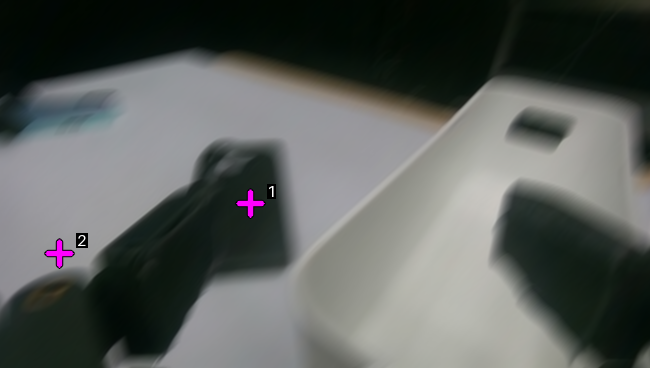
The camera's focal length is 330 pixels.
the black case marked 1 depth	267 mm
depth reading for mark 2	229 mm
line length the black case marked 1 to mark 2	135 mm
